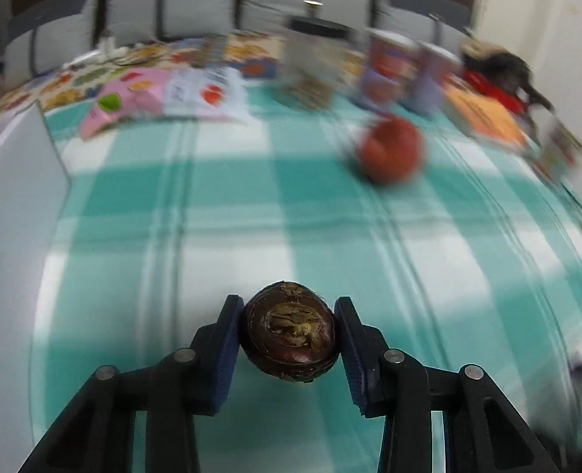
What depth would a depth sensor at the camera report for pixel 285,206? Round it.

about 9in

What distance is pixel 218,243 from the camera at? Round it.

about 8in

what depth is pixel 186,318 at
Round it.

about 6in

How far does pixel 119,147 lie from the point of view of this shot? Round it.

about 10in

Of the two, pixel 383,64 and pixel 456,381, which is closest to the camera?

pixel 456,381

i need the depth for pixel 113,144
Round it.

about 10in

What's the spatial distance between pixel 218,243 and pixel 456,381? Round it.

about 7in

